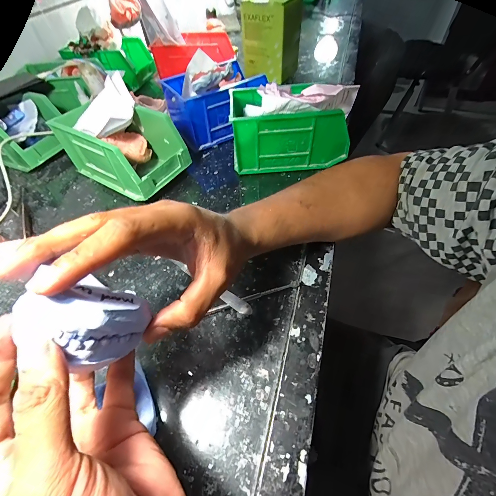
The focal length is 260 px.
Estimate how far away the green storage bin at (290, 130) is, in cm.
40.2
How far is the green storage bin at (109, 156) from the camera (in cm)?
39.9
